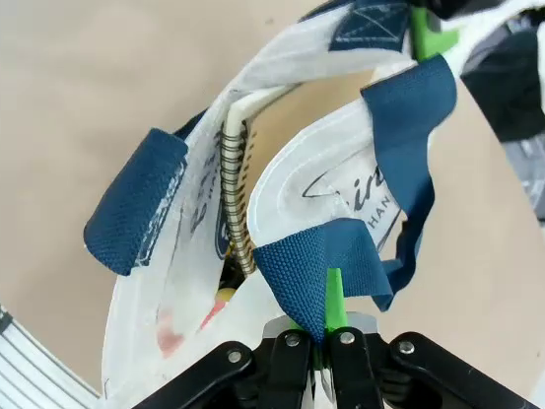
distance from camera to the point at (536, 306) (m) = 0.518
real distance the point at (98, 9) to the point at (531, 315) (m) = 0.803
closer one (the point at (375, 391), the point at (462, 193)) = point at (375, 391)
